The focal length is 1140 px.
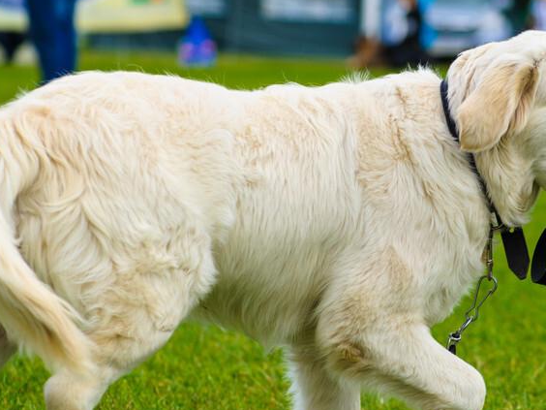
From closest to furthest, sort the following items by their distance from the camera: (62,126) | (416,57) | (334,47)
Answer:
(62,126)
(416,57)
(334,47)

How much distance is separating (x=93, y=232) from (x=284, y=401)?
1786 mm

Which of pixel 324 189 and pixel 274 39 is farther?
pixel 274 39

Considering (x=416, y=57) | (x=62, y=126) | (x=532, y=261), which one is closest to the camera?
(x=62, y=126)

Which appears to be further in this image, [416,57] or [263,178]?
[416,57]

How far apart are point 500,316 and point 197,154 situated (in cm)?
306

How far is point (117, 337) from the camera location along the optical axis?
2898 mm

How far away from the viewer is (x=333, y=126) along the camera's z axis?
132 inches

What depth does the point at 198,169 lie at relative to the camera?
3.06m

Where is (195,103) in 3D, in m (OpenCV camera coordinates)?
(-0.21, -0.28, 3.17)

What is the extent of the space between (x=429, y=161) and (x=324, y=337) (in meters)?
0.60

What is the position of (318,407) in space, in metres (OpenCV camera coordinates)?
(0.14, 0.63, 3.57)

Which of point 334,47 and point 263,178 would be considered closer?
point 263,178

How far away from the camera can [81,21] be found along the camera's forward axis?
22.3 meters

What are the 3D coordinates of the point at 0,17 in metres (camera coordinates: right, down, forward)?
(-5.11, -3.51, 21.87)

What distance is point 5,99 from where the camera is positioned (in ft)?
51.7

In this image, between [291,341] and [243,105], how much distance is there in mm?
742

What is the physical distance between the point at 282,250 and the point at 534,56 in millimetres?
953

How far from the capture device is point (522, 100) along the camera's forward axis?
11.0ft

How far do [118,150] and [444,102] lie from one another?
3.44 ft

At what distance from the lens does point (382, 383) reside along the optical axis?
128 inches

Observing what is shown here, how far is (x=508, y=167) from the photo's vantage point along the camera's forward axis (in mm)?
3401

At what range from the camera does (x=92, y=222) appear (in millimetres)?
2889
